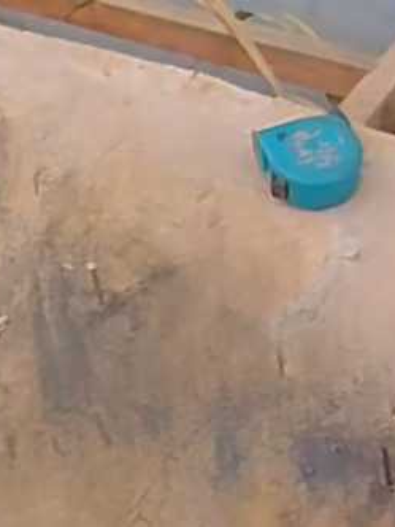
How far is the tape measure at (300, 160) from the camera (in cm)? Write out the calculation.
Endpoints: (252, 149), (362, 149)
True span ≈ 9.0 cm
Apparent span = 362 − 252 = 110 px
Focal length ≈ 940 px
Depth = focal length × true span / apparent span = 940 × 9.0 / 110 = 76.9 cm
